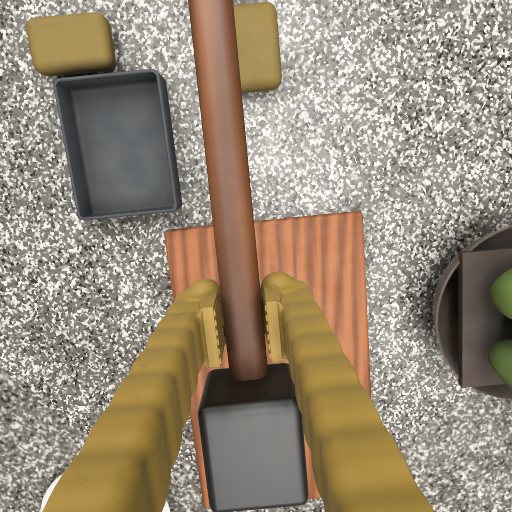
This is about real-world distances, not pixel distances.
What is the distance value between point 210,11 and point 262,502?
0.242 meters

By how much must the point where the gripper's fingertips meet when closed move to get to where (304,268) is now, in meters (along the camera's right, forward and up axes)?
(0.086, 0.407, 0.012)

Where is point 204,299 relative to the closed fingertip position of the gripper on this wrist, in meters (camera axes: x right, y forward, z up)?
(-0.020, -0.022, 0.010)

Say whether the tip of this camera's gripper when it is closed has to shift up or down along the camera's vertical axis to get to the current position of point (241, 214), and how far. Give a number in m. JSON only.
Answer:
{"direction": "up", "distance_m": 0.054}

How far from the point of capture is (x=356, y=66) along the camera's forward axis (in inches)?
23.52

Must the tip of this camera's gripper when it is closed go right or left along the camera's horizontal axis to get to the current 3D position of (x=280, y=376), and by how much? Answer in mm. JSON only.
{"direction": "right", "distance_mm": 21}

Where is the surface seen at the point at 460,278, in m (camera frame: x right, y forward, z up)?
(0.296, 0.570, -0.033)

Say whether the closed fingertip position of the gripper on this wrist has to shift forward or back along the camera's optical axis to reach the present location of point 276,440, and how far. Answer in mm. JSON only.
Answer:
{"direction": "back", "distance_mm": 37}

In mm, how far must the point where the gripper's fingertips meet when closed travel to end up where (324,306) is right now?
440

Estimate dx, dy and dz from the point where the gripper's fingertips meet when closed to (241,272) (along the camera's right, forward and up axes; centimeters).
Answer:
(0.0, -2.4, 2.4)

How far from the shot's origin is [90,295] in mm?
662

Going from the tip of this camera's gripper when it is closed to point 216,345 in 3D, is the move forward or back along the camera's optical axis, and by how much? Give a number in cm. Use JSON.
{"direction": "back", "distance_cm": 3.4}

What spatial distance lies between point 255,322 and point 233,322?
1.2 cm

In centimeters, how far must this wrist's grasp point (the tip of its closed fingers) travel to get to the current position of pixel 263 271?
40.8

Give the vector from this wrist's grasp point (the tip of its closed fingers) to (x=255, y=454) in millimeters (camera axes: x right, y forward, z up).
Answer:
(7, -36, -66)

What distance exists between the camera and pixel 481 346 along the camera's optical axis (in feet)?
1.920

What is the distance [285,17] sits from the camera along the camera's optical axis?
1.914 feet

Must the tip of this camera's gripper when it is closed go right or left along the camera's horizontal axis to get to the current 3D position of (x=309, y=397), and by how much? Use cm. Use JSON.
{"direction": "right", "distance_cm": 2.3}

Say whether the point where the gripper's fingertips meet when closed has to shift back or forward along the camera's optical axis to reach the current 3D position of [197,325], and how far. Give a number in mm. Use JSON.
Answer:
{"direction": "back", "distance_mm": 43}
